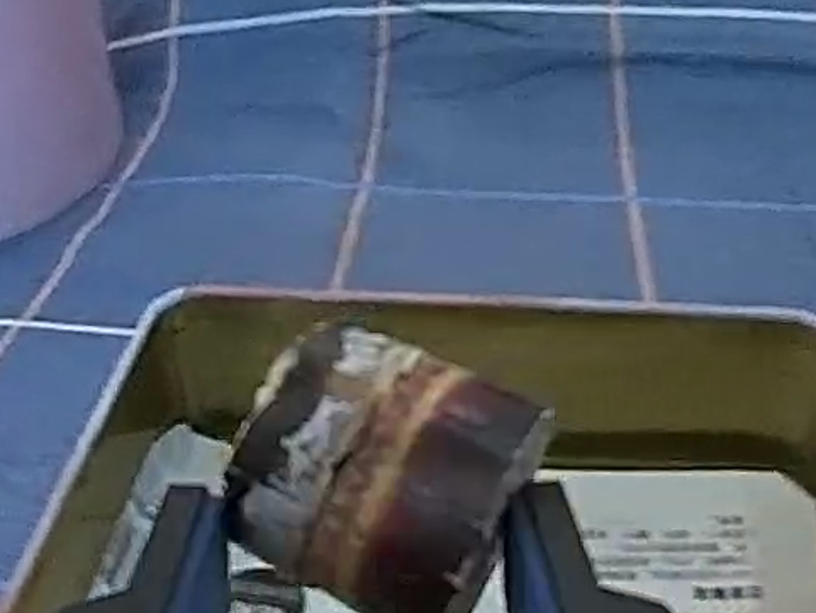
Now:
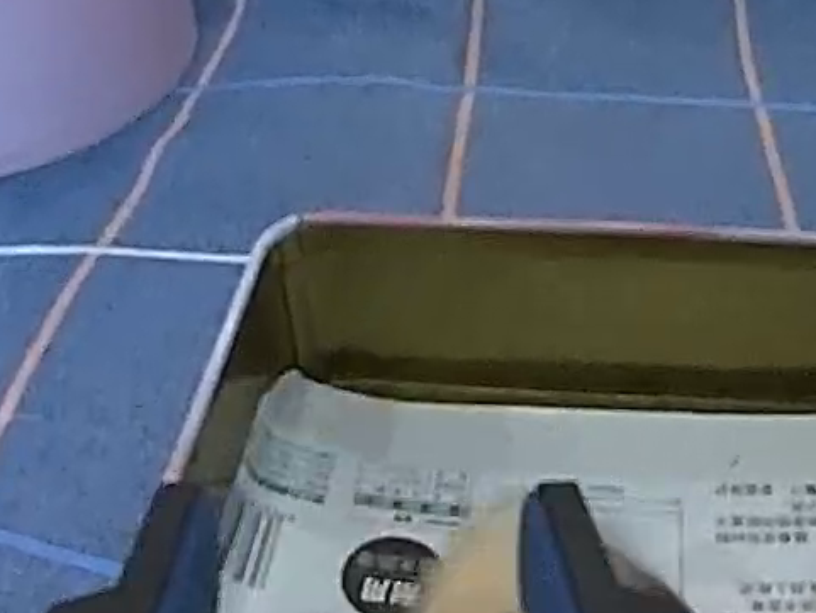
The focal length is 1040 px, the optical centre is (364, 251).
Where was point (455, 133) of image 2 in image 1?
[348, 224]
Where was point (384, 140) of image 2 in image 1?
[282, 229]
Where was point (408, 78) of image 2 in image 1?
[308, 177]
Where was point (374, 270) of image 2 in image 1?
[249, 337]
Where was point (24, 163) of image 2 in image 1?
out of view
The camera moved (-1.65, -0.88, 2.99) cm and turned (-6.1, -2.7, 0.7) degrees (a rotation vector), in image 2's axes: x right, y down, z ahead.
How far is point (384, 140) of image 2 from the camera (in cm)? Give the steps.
Match in image 1: (282, 229)
Lens distortion: small
Corrected for the turn = (282, 229) rotated by (6.1, 2.7, -0.7) degrees = (330, 118)
Disparity in x = 330 − 384 = -54 px
Pixels from centre = 330 − 364 = -34 px
Depth = (focal length × move right − pixels from centre × move ahead) ÷ disparity = (1040 × (-1.65) − (-34) × 2.99) ÷ (-54) = (-1716 − (-101.66)) ÷ (-54) = -1614.34 ÷ (-54) = 29.9 cm
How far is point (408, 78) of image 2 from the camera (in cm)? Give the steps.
Match in image 1: (308, 177)
Lens distortion: small
Corrected for the turn = (308, 177) rotated by (6.1, 2.7, -0.7) degrees = (355, 65)
Disparity in x = 355 − 408 = -53 px
Pixels from centre = 355 − 364 = -9 px
Depth = (focal length × move right − pixels from centre × move ahead) ÷ disparity = (1040 × (-1.65) − (-9) × 2.99) ÷ (-53) = (-1716 − (-26.91)) ÷ (-53) = -1689.09 ÷ (-53) = 31.9 cm
